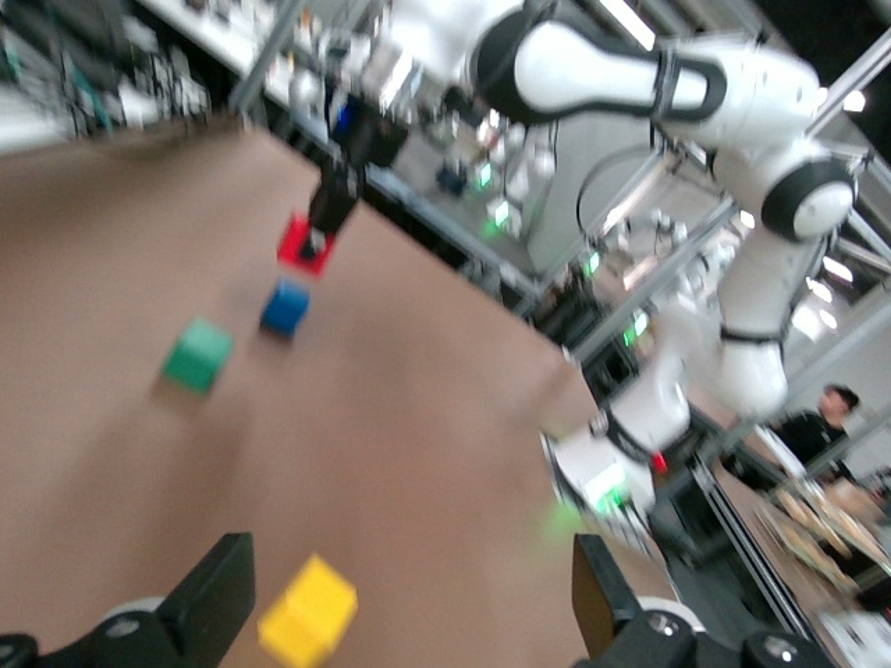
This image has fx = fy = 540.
Longest side of the blue cube at (288, 302) — how long in mm? Reply in plain English.
Answer: In real life, the blue cube at (288, 302) is about 71 millimeters long.
Give an estimate of the overall length of the green cube at (202, 348). [mm] Reply in plain English.
Answer: The maximum extent of the green cube at (202, 348) is roughly 71 millimeters.
More than 30 millimeters wide: is that true of the green cube at (202, 348)? (Y/N)
Answer: Y.
how wide the blue cube at (288, 302) is in mm? Reply in plain English.
Answer: The span of the blue cube at (288, 302) from edge to edge is 48 millimeters.
Depth of the green cube at (202, 348) from the viewer in mm? Reply in plain English.
Answer: From the look of it, the green cube at (202, 348) is 565 millimeters from the camera.
